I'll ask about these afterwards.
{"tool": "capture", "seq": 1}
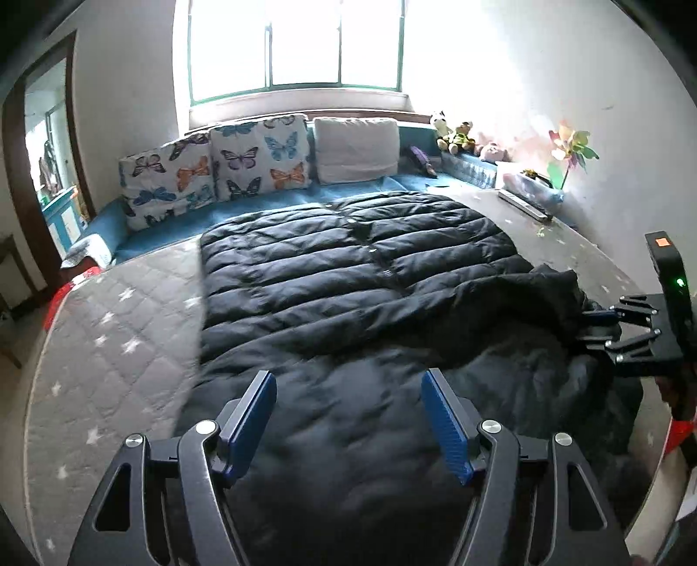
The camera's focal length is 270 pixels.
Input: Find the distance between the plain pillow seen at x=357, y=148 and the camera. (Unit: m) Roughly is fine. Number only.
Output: 1.9
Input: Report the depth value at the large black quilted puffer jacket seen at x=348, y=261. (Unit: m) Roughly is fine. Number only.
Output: 0.3
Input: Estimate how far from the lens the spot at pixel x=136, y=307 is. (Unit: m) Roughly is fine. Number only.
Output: 0.3
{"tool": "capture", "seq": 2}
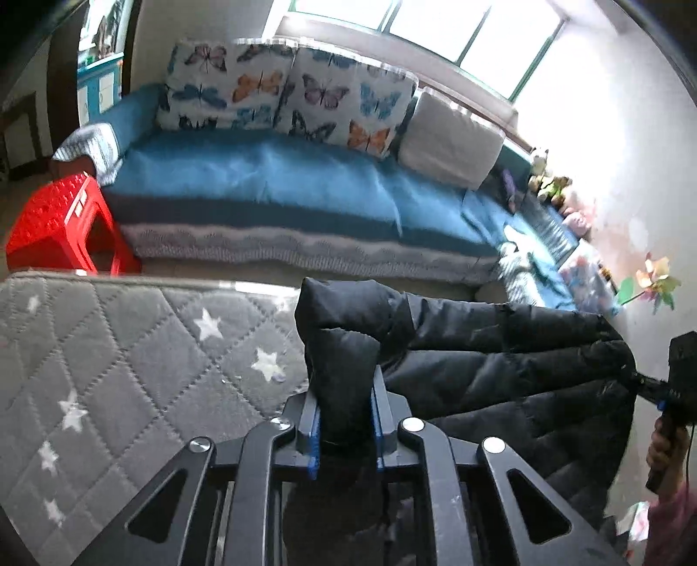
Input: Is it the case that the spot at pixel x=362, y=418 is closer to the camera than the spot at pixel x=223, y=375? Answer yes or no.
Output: Yes.
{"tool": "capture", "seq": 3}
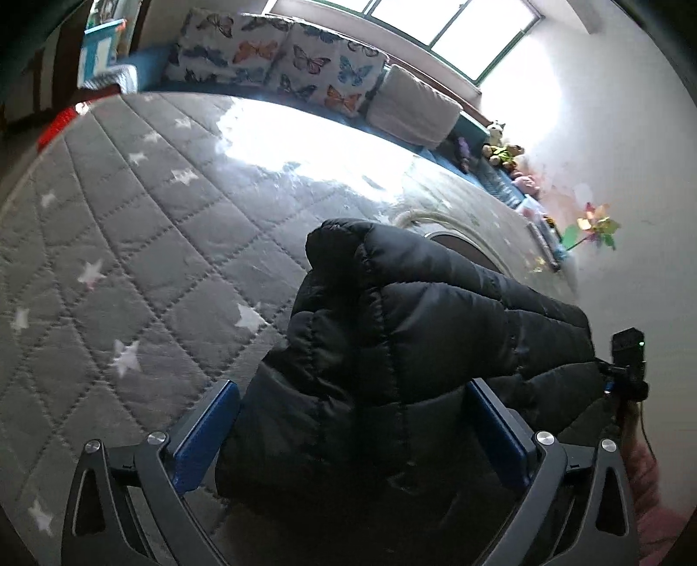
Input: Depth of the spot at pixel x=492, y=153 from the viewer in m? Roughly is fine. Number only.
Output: 2.3
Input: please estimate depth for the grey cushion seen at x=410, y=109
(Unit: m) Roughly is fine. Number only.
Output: 1.7
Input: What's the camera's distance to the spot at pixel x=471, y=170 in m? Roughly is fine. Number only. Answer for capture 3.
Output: 2.4
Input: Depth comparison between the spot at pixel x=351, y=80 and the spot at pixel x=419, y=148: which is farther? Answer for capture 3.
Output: spot at pixel x=419, y=148
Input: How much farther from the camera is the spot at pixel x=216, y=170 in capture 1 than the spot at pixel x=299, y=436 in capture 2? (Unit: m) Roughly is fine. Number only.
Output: 1.5
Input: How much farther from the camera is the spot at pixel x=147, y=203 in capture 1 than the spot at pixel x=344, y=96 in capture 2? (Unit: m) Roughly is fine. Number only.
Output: 0.2
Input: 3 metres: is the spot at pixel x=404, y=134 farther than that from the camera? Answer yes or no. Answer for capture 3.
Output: No.
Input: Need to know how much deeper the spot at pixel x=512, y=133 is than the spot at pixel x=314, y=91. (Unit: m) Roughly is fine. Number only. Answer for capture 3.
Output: 0.8
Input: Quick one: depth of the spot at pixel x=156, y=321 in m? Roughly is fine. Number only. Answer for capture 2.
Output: 0.2
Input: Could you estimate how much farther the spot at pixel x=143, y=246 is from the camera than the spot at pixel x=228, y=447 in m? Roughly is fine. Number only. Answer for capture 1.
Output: 1.2
